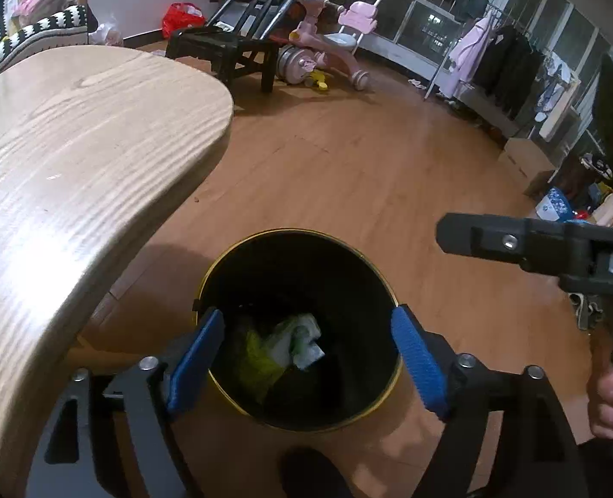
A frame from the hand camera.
depth of the point at (105, 275)
(in inches) Format: JSON
=> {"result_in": 2.7}
In this picture, how far from the camera is the point at (401, 130) (inches)? Format: JSON
=> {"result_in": 49.4}
So how far is the point at (377, 46) from the point at (105, 275) (inches)? Format: JSON
=> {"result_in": 130.3}
